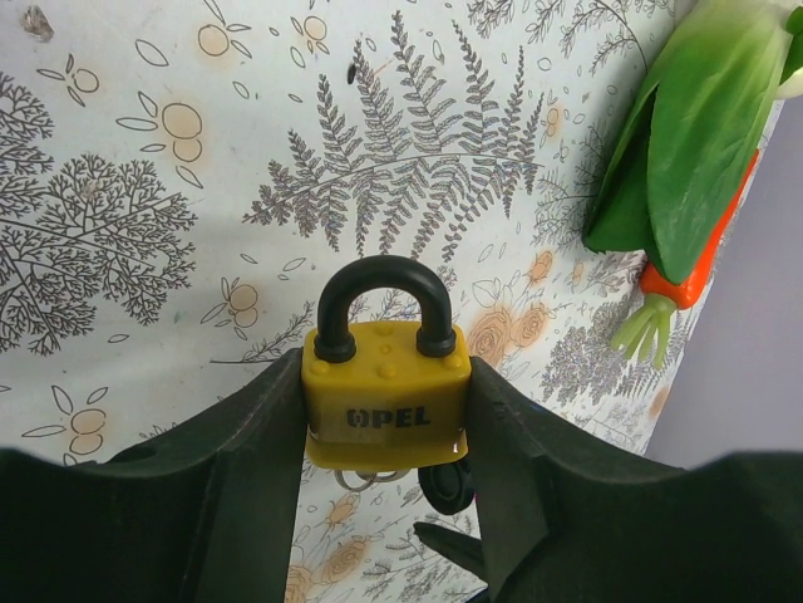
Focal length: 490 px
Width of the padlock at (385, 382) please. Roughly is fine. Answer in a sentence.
The padlock at (385, 382) is approximately 4 cm in width.
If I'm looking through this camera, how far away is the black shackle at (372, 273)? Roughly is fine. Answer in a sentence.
From the lens, the black shackle at (372, 273) is about 11 cm away.
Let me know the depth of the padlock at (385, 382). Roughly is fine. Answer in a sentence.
From the viewpoint of this photo, the padlock at (385, 382) is 12 cm away.
